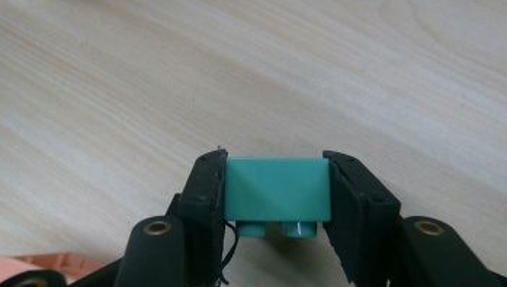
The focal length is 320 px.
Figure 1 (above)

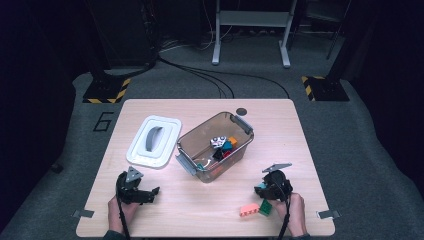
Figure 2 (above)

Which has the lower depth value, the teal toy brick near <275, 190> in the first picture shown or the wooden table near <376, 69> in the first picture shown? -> The teal toy brick.
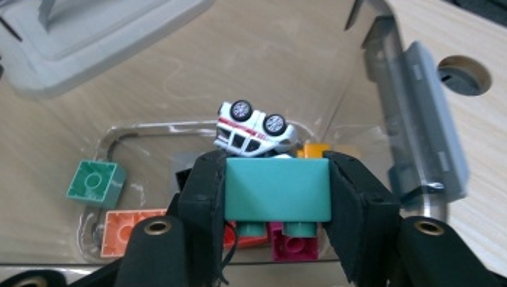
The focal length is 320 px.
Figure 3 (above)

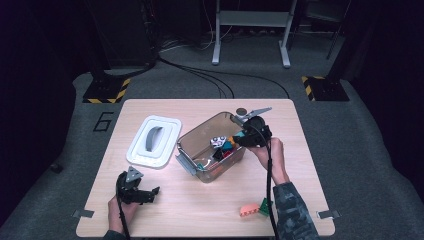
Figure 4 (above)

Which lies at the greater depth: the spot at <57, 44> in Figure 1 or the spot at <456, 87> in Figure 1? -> The spot at <57, 44> in Figure 1.
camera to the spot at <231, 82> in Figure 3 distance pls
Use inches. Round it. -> 12 inches.
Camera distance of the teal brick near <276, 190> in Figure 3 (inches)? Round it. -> 4 inches.
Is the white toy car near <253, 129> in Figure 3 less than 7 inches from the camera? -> Nope.
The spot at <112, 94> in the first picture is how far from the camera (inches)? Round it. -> 6 inches.
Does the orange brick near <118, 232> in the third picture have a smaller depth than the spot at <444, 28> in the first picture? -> Nope.
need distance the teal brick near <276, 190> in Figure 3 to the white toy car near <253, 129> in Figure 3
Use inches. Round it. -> 6 inches.
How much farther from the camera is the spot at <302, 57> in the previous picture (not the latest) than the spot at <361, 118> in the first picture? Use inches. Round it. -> 7 inches.
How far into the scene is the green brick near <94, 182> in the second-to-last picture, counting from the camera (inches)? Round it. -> 9 inches.
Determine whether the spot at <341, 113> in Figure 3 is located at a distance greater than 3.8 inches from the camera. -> Yep.
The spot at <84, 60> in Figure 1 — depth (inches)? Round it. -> 6 inches.
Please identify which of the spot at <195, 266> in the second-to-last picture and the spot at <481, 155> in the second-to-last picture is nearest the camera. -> The spot at <195, 266> in the second-to-last picture.
